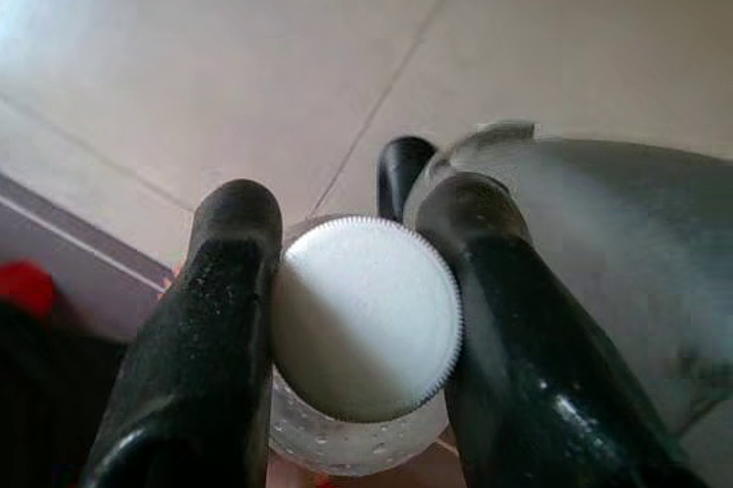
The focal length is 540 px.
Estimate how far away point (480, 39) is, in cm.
59.2
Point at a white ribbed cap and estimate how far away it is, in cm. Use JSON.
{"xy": [365, 297], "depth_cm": 7.5}
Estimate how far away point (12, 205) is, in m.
0.669
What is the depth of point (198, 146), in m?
0.635
